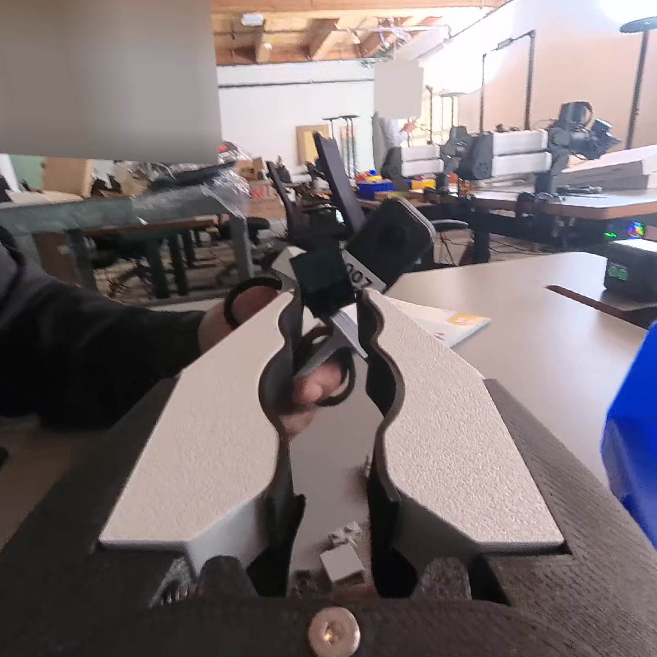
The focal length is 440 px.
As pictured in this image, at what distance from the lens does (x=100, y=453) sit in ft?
0.253

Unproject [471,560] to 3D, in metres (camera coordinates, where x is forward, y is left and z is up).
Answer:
(0.063, -0.021, -0.034)

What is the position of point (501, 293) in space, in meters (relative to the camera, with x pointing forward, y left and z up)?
(0.587, -0.234, 0.045)

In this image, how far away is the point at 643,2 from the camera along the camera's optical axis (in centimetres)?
367.1

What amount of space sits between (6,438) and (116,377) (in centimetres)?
13.9

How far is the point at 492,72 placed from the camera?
4.961m

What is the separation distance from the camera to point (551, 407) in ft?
1.068

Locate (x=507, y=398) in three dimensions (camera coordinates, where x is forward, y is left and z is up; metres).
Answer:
(0.091, -0.038, -0.015)

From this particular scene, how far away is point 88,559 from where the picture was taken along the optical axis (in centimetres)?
6.1

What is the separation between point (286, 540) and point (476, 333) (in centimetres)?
32.2

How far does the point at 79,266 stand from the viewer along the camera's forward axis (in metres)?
2.339

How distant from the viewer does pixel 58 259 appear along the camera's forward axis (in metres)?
2.429

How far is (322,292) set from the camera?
0.144 metres

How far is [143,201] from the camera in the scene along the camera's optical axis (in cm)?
173.2
